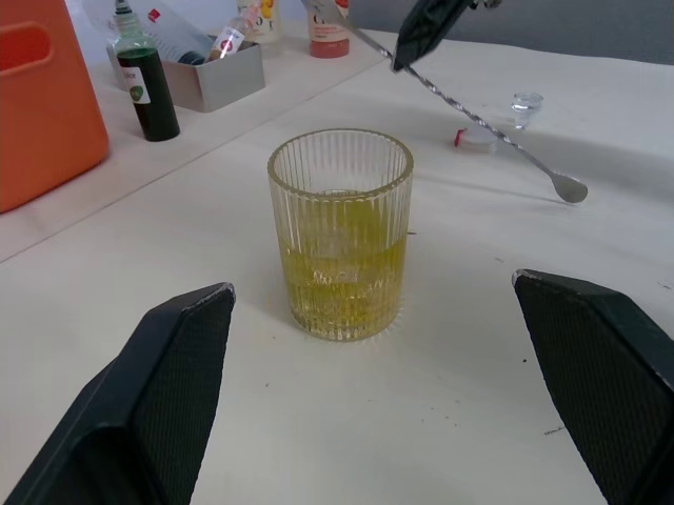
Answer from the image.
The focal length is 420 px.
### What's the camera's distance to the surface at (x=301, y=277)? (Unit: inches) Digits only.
8

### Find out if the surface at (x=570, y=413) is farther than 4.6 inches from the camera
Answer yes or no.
No

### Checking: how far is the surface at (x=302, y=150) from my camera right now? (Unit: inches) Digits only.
8

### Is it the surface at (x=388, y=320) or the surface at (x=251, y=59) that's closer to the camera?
surface at (x=388, y=320)

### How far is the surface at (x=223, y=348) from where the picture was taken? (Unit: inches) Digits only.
4

